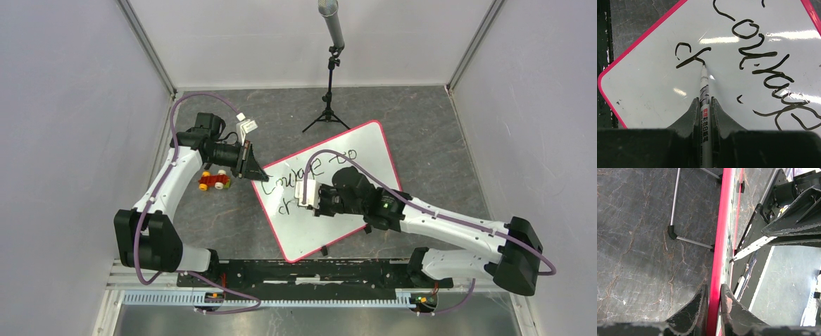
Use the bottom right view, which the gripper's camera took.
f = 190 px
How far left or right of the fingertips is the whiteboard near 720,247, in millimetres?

5 mm to the right

